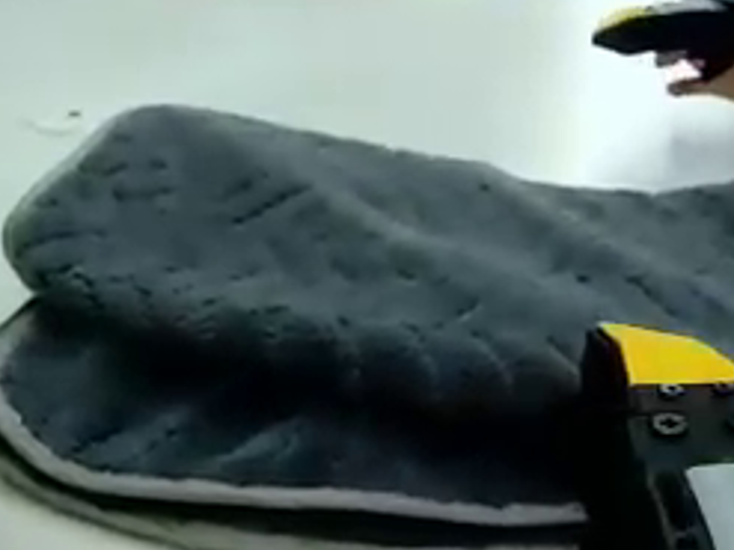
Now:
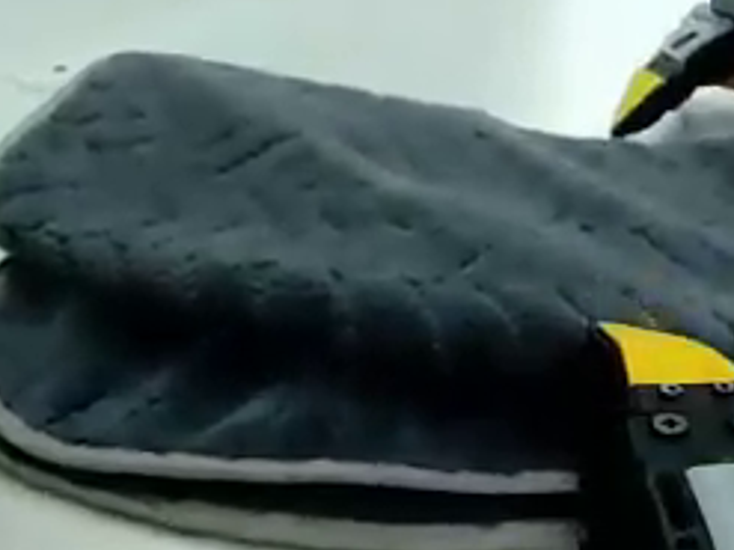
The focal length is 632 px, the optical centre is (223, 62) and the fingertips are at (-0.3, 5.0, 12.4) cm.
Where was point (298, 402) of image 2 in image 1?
[306, 436]
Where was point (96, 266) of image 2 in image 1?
[121, 309]
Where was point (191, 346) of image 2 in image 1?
[208, 384]
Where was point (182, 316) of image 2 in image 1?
[200, 356]
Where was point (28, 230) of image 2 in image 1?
[57, 273]
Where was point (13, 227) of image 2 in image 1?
[43, 270]
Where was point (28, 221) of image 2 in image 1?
[57, 264]
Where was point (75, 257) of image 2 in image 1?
[102, 300]
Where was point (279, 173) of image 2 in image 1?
[294, 224]
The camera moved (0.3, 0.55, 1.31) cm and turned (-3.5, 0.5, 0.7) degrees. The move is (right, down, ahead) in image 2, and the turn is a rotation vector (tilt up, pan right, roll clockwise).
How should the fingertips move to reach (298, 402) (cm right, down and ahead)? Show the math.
Same point in image 1: (306, 436)
Lens distortion: too large to triangulate
Depth ≈ 13.0 cm
Right of the camera ≈ 1.7 cm
Down from the camera ≈ 7.9 cm
From the fingertips = (right, down, depth) - fingertips = (1.7, 7.9, 13.0) - (-0.3, 5.0, 12.4) = (2.0, 2.9, 0.6) cm
Between the fingers? no
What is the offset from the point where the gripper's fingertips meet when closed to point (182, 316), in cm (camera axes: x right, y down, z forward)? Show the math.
Same point in image 1: (200, 356)
Lens distortion: large, but it has little effect on this depth
Without the rotation = (200, 356) rotated by (3.5, -0.5, -0.7) degrees = (198, 311)
Parallax in x = 198 - 182 = 16 px
Pixels from centre = 198 - 223 = -25 px
Depth = (focal length * move right - pixels from centre * move ahead) / parallax = (632 * 0.3 - (-25) * 1.31) / 16 = (189.6 - (-32.75)) / 16 = 222.35 / 16 = 13.9 cm
Right of the camera ≈ -1.0 cm
Down from the camera ≈ 5.9 cm
From the fingertips = (right, down, depth) - fingertips = (-1.0, 5.9, 13.9) - (-0.3, 5.0, 12.4) = (-0.7, 0.9, 1.5) cm
Between the fingers? maybe
